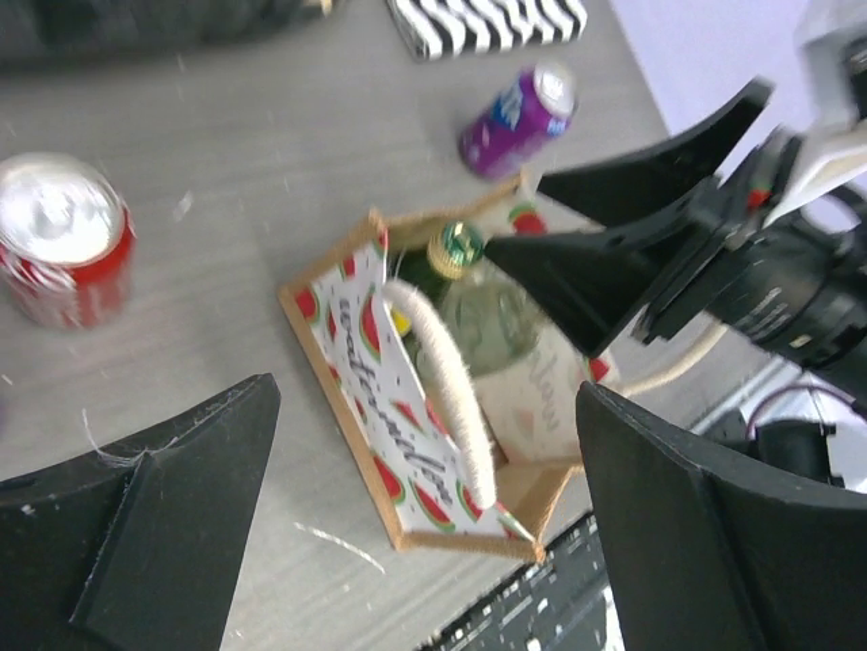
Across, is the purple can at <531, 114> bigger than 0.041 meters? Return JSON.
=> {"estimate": true}
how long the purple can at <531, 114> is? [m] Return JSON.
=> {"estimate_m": 0.121}
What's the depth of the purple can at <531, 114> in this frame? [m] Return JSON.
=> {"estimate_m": 0.460}
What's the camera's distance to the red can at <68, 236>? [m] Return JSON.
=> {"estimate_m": 0.249}
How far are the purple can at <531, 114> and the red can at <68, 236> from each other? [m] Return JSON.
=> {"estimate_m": 0.363}
